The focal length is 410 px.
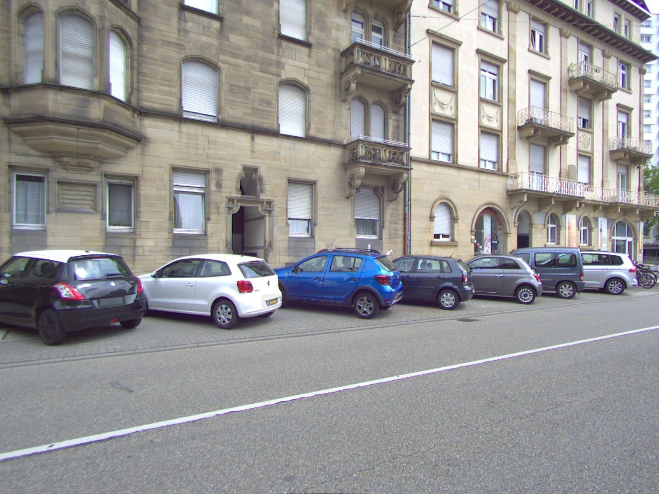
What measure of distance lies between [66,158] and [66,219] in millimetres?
1672

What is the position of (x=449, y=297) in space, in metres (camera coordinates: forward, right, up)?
(11.50, 3.40, -1.37)

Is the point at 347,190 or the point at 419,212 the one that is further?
the point at 419,212

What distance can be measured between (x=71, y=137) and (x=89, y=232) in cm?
266

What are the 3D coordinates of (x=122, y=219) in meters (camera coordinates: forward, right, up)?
(13.11, -6.73, 0.85)

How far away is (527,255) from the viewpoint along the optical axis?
15.1 meters

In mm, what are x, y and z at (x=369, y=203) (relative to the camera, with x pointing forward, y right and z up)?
(17748, 1742, 1833)

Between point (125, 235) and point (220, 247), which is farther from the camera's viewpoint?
point (220, 247)

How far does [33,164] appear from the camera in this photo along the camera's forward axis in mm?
11374

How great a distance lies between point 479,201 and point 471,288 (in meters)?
10.3

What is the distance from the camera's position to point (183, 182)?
13859 mm

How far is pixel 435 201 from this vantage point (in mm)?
19660

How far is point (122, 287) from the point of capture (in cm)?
747

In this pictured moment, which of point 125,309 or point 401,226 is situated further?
point 401,226

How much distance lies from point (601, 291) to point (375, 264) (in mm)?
11446

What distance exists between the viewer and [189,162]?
13.6 metres

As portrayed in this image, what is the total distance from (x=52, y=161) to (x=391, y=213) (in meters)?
12.6

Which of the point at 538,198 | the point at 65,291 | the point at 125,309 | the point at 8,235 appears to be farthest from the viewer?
the point at 538,198

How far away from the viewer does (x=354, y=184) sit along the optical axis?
16408 mm

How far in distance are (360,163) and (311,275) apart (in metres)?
6.98

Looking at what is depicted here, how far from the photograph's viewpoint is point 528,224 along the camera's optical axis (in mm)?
23545

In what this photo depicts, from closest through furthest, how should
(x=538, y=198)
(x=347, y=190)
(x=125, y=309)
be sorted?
(x=125, y=309), (x=347, y=190), (x=538, y=198)

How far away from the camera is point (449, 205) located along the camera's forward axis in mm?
20086
